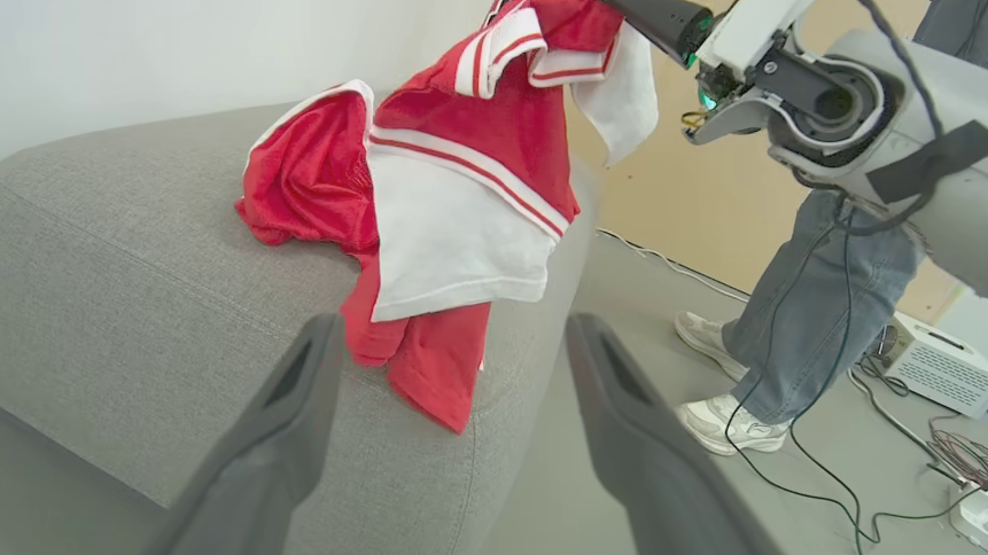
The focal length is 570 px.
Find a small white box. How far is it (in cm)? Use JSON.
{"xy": [943, 369], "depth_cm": 146.7}
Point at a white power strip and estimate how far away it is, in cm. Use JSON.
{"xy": [978, 520], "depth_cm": 100.3}
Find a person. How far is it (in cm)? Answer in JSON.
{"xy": [833, 279], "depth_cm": 93.9}
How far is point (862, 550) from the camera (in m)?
0.894
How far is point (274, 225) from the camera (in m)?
0.451
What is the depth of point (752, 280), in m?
1.696
